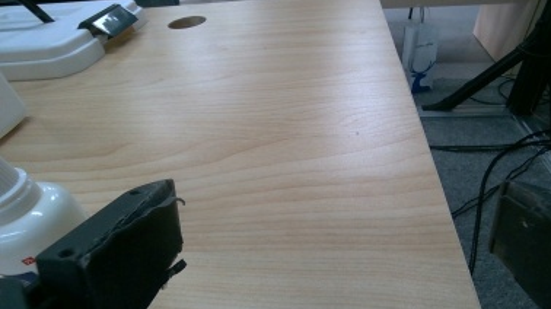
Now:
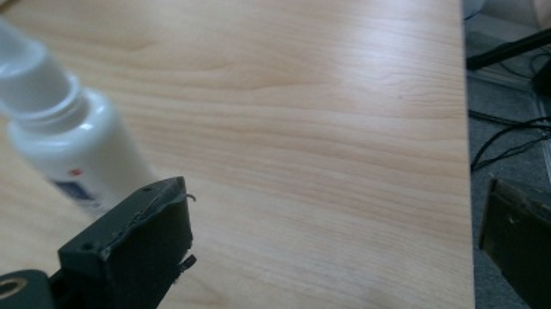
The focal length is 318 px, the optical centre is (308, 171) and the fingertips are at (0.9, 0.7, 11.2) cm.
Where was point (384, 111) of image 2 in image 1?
[345, 148]
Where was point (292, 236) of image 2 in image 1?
[272, 286]
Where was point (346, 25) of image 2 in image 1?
[299, 89]
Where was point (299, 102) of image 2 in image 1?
[263, 161]
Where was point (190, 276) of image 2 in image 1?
out of view
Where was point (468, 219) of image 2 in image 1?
[451, 225]
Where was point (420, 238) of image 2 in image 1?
[406, 256]
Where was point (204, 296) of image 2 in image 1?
out of view
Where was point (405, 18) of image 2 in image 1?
[350, 70]
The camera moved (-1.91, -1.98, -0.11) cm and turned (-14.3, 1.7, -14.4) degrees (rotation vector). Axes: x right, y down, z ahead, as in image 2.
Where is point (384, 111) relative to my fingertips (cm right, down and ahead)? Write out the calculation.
Match in image 1: (345, 148)
Lens distortion: small
Without the rotation = (345, 148) rotated by (14.3, -1.7, 14.4) degrees = (352, 76)
Shift in y = 76 - 111 = -35 px
Pixels from centre = 76 - 171 = -95 px
Depth = (focal length * move down - pixels from centre * move ahead) / shift = (318 * (-1.98) - (-95) * (-0.11)) / (-35) = (-629.64 - 10.45) / (-35) = -640.09 / (-35) = 18.3 cm
Right of the camera = (x - centre x) * depth / focal length = (384 - 308) * 18.3 / 318 = 4.4 cm
Down from the camera = (y - centre y) * depth / focal length = (111 - 171) * 18.3 / 318 = -3.5 cm
Offset = (right, down, depth) - fingertips = (4.4, -3.5, 18.3) - (0.9, 0.7, 11.2) = (3.5, -4.2, 7.1) cm
If I closed now, would that point be between the fingertips? no
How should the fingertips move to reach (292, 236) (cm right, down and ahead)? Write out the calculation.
Match in image 1: (272, 286)
Lens distortion: small
Without the rotation = (272, 286) rotated by (14.3, -1.7, 14.4) degrees = (248, 190)
Shift in y = 190 - 236 = -46 px
Pixels from centre = 190 - 171 = 19 px
Depth = (focal length * move down - pixels from centre * move ahead) / shift = (318 * (-1.98) - 19 * (-0.11)) / (-46) = (-629.64 - (-2.09)) / (-46) = -627.55 / (-46) = 13.6 cm
Right of the camera = (x - centre x) * depth / focal length = (292 - 308) * 13.6 / 318 = -0.7 cm
Down from the camera = (y - centre y) * depth / focal length = (236 - 171) * 13.6 / 318 = 2.8 cm
Offset = (right, down, depth) - fingertips = (-0.7, 2.8, 13.6) - (0.9, 0.7, 11.2) = (-1.6, 2.1, 2.4) cm
If I closed now, would that point be between the fingertips? no
